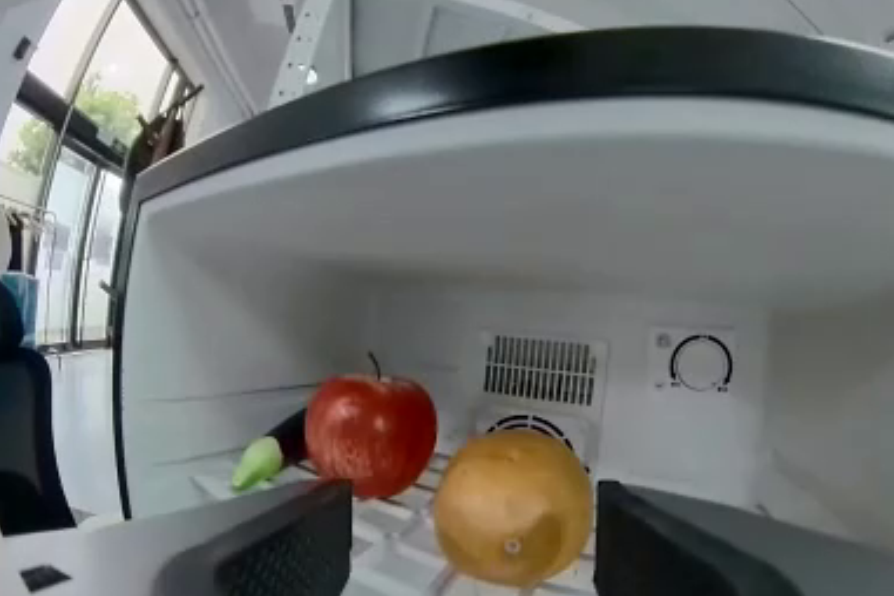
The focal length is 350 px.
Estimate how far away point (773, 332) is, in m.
0.202
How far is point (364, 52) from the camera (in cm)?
78.5
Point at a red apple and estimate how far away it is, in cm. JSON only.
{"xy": [374, 432], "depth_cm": 17.6}
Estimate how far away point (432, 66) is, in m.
0.084
